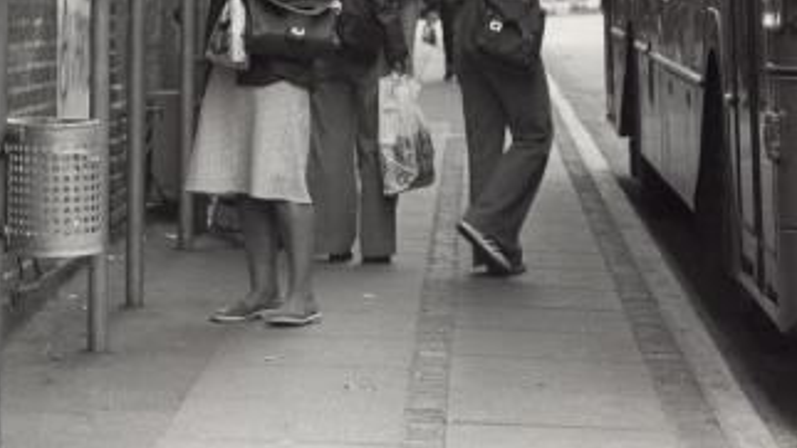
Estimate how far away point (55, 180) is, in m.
6.859
